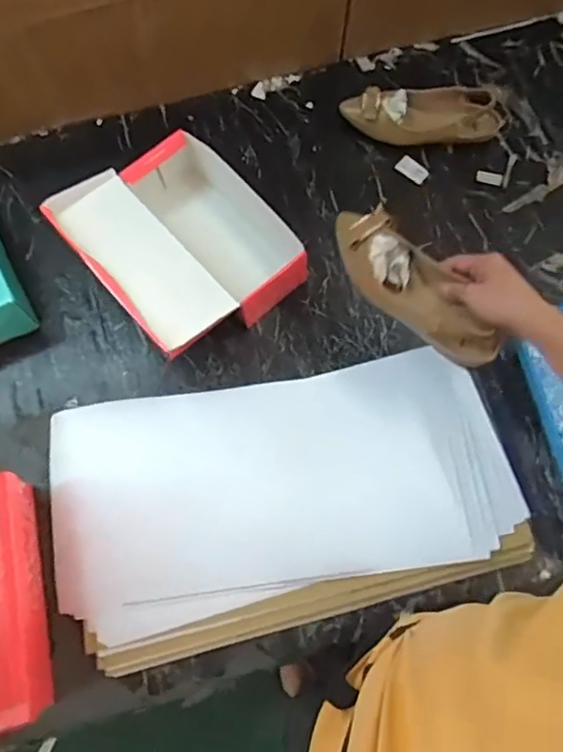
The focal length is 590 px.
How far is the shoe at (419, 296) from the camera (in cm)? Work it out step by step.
Edge pixels: (337, 216), (492, 360)
Real size across the line of sight ≈ 25.8 cm
Size in pixels = sqrt((492 - 337)^2 + (360 - 216)^2) = 212 px
Distance = focal length * real size / size in pixels = 590 * 25.8 / 212 = 71.8 cm
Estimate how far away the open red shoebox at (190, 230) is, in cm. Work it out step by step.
Edge pixels: (112, 169), (247, 326)
Real size across the line of sight ≈ 30.5 cm
Size in pixels = sqrt((247 - 112)^2 + (326 - 169)^2) = 207 px
Distance = focal length * real size / size in pixels = 590 * 30.5 / 207 = 86.9 cm
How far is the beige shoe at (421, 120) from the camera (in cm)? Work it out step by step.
Edge pixels: (341, 115), (503, 115)
Real size across the line of sight ≈ 26.9 cm
Size in pixels = 503 - 341 = 162 px
Distance = focal length * real size / size in pixels = 590 * 26.9 / 162 = 98.0 cm
